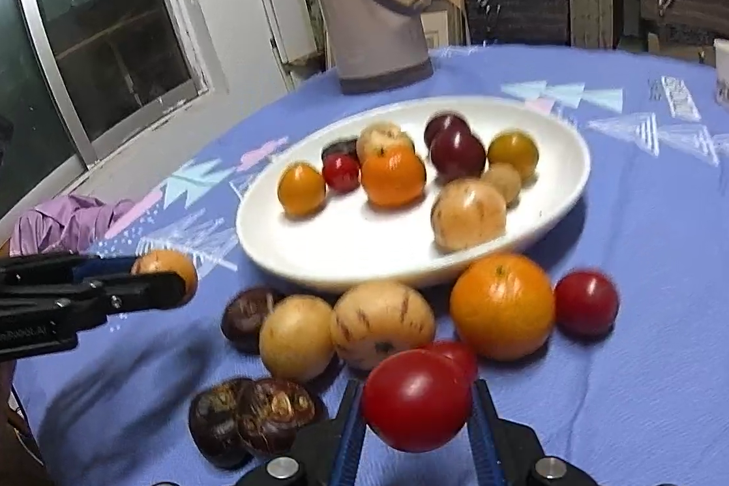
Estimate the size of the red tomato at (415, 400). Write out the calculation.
Actual span ~ 2.9 cm
Edge pixels: (379, 437), (452, 363)
Span in the image = sqrt((452 - 379)**2 + (437 - 363)**2) = 104 px
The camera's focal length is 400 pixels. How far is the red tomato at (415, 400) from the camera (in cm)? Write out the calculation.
Depth = focal length * actual span / span in the image = 400 * 2.9 / 104 = 11.2 cm
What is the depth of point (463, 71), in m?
0.55
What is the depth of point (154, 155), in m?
1.14
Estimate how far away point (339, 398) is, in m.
0.19
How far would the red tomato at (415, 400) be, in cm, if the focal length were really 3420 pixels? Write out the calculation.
Depth = focal length * actual span / span in the image = 3420 * 2.9 / 104 = 95.4 cm
